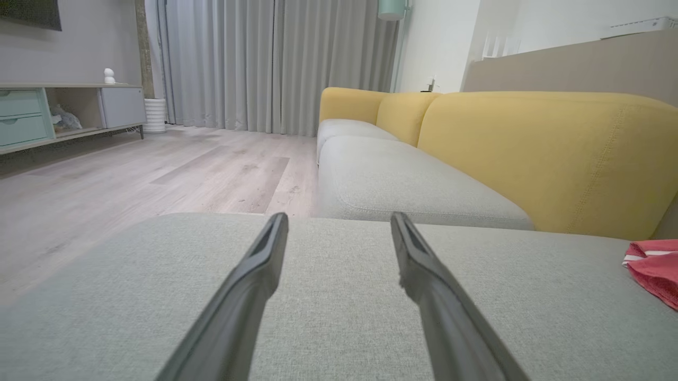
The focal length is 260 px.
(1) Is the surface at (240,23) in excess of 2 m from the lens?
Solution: yes
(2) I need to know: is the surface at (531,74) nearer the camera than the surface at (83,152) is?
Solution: yes
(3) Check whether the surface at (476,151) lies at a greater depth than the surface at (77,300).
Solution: yes
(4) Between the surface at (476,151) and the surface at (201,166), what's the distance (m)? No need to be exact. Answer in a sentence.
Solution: My estimate is 1.8 m.
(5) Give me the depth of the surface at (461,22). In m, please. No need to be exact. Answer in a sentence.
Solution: I'd estimate 1.8 m.
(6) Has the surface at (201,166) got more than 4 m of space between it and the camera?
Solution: no
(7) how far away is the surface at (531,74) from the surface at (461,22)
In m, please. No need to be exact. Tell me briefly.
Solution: About 0.9 m, straight-line.
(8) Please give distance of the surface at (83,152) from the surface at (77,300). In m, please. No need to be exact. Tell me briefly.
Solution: 2.4 m or so.
